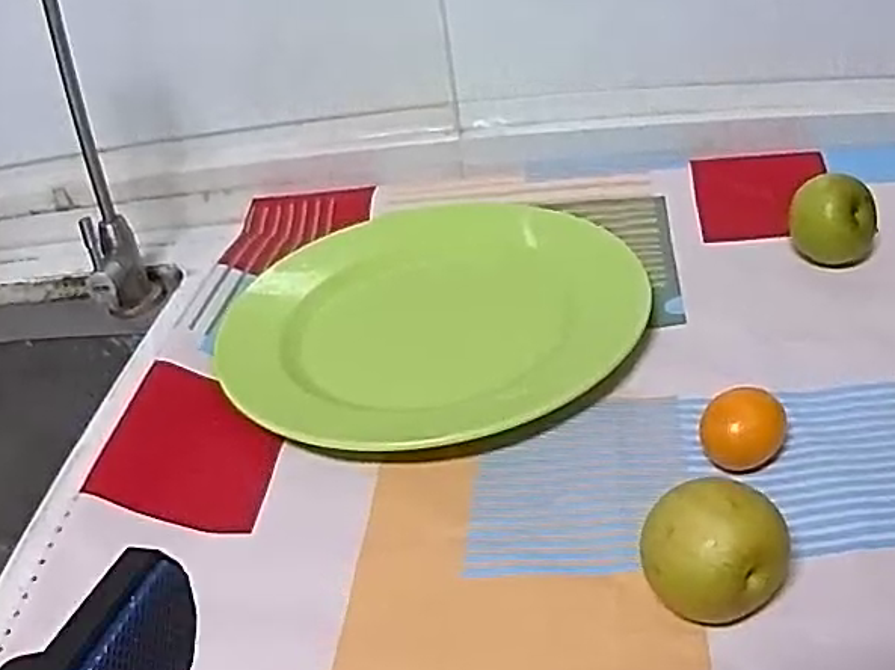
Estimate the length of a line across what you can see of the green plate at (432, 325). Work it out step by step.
Real size ≈ 22.1 cm
Edges: (213, 351), (652, 305)
Size in the image = sqrt((652 - 213)^2 + (351 - 305)^2) = 441 px
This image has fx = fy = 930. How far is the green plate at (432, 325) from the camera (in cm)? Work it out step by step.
Distance = focal length * real size / size in the image = 930 * 22.1 / 441 = 46.6 cm
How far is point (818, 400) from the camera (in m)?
0.40
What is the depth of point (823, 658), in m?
0.28
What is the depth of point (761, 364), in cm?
42.8
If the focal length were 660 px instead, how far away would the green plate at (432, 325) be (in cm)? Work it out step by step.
Distance = focal length * real size / size in the image = 660 * 22.1 / 441 = 33.1 cm
